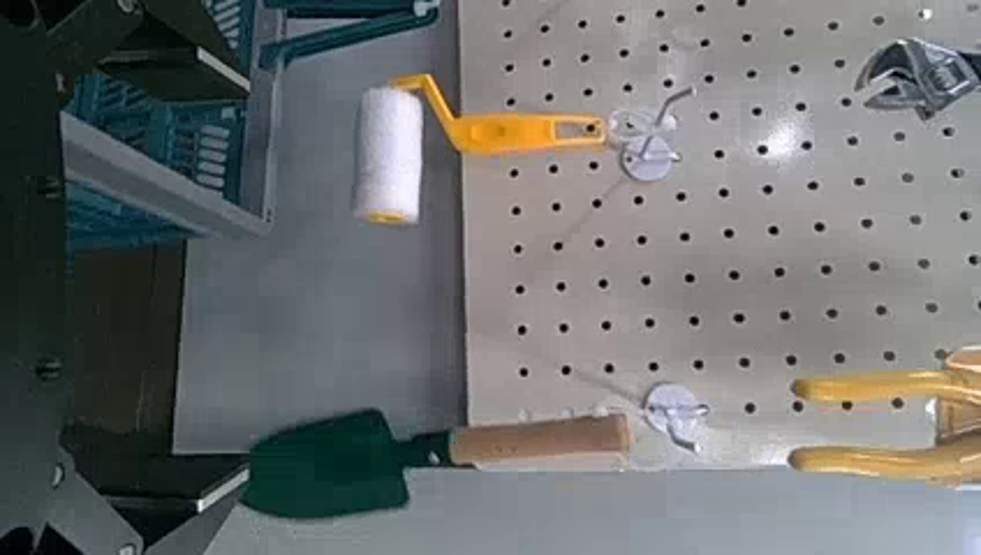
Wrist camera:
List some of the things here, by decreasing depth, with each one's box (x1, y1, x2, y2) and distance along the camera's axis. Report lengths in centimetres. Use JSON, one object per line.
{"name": "beige pegboard", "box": [460, 0, 981, 469], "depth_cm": 33.3}
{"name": "teal plastic crate", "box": [67, 0, 255, 250], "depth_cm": 32.7}
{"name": "white paint roller", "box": [354, 88, 423, 224], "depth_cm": 30.1}
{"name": "metal adjustable wrench", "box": [856, 37, 981, 120], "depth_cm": 25.1}
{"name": "yellow handled pliers", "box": [789, 347, 981, 486], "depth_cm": 23.0}

